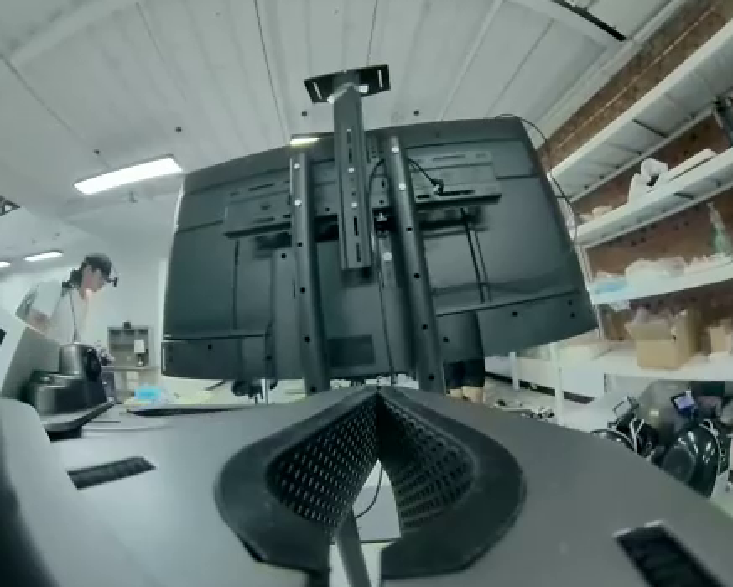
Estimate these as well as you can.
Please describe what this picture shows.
The picture shows the back of a large dark screen mounted on a metal frame in a workshop-like room, with a person wearing a cap on the left and cluttered white shelves on the right.
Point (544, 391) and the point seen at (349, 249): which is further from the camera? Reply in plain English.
Point (544, 391) lies farther out.
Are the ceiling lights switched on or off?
The ceiling lights are switched on.
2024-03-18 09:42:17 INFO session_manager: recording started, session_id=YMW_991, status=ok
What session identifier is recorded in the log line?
The session identifier recorded in the log line is YMW_991.
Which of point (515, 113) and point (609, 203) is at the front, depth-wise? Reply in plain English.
point (609, 203)
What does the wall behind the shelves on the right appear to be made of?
The wall appears to be made of brick.
